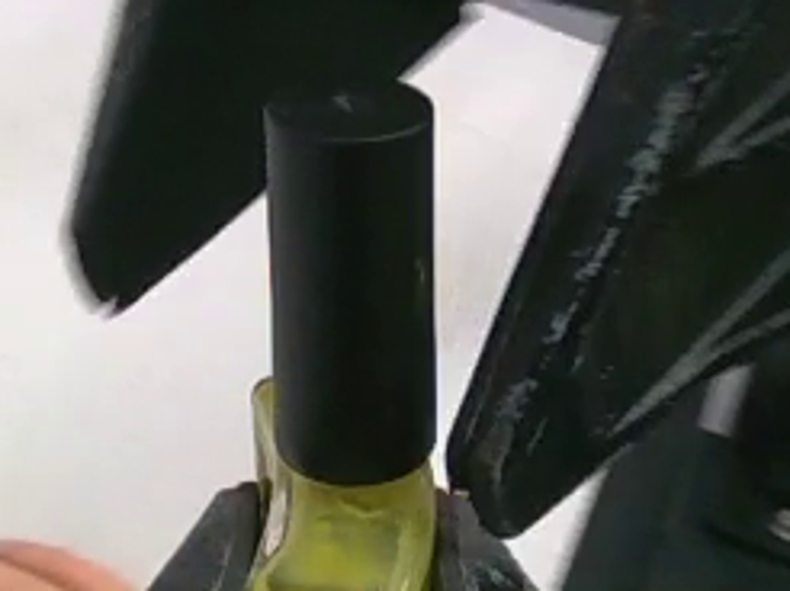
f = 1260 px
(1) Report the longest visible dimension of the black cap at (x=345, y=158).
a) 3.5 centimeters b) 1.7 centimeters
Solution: a
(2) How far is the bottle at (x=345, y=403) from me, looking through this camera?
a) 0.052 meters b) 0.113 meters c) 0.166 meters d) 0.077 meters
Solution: b
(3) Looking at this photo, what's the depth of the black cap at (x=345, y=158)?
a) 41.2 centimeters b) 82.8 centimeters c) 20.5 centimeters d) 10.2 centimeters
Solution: d
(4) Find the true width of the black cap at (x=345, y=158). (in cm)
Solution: 1.4 centimeters.
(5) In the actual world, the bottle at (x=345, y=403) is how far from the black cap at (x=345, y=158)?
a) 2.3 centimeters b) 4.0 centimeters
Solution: a
